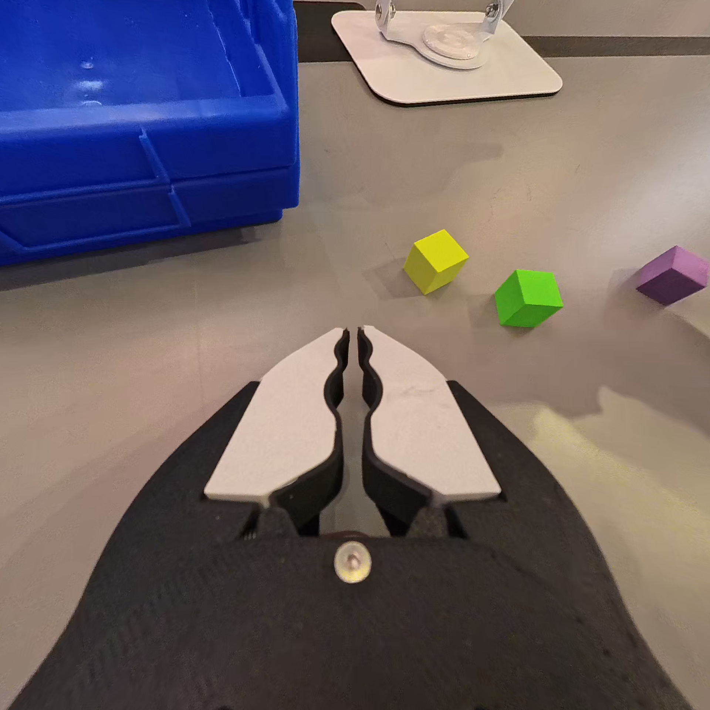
Prompt: Looking at this photo, what's the depth of point (542, 207)?
(A) 9.8 inches
(B) 3.0 inches
(C) 5.4 inches
(D) 17.7 inches
Response: (A)

Prompt: How far is point (708, 67) away from point (565, 225)?
(A) 30.5 inches
(B) 92.3 inches
(C) 53.1 inches
(D) 17.5 inches
Response: (D)

Prompt: How far from point (486, 428) is point (9, 560)?
(A) 4.5 inches
(B) 20.4 inches
(C) 12.4 inches
(D) 7.5 inches
Response: (D)

Prompt: Say the depth of point (9, 560).
(A) 8.8 inches
(B) 4.7 inches
Response: (B)

Prompt: What depth would a depth sensor at the camera report for point (129, 190)?
(A) 5.4 inches
(B) 2.9 inches
Response: (A)

